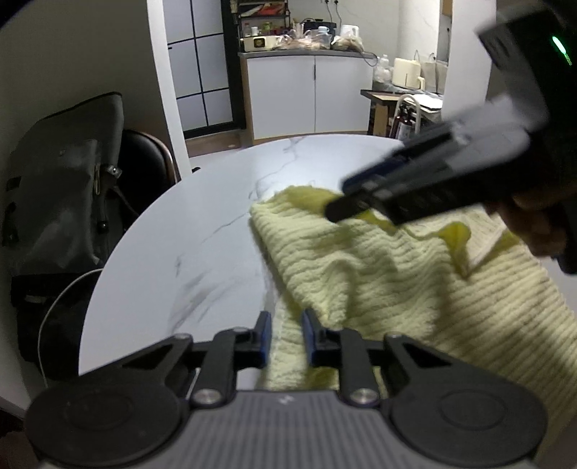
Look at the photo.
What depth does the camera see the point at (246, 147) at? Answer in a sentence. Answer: Looking through the camera, the point at (246, 147) is about 201.1cm away.
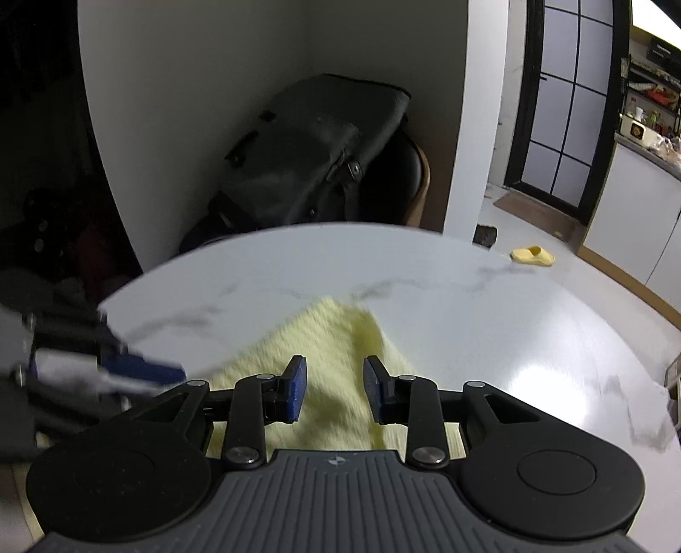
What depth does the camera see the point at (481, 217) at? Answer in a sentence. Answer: Looking through the camera, the point at (481, 217) is about 177.3cm away.
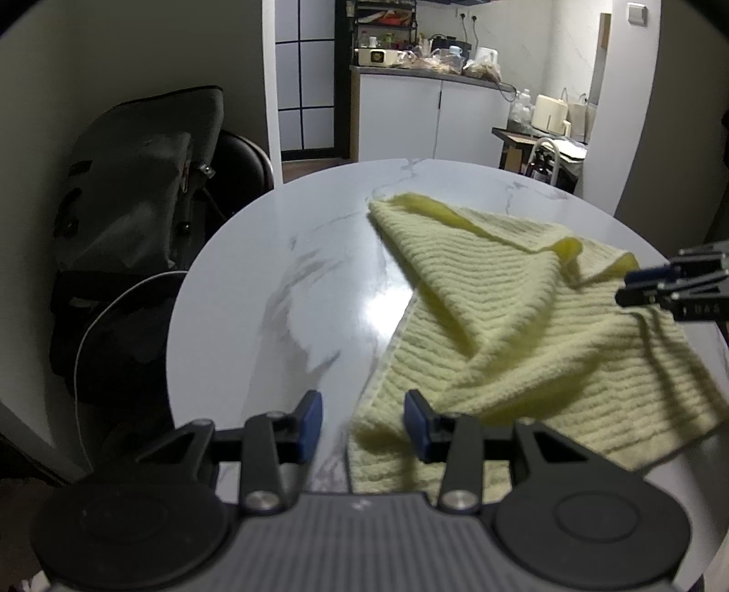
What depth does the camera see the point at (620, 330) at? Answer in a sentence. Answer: Looking through the camera, the point at (620, 330) is about 18.5cm away.
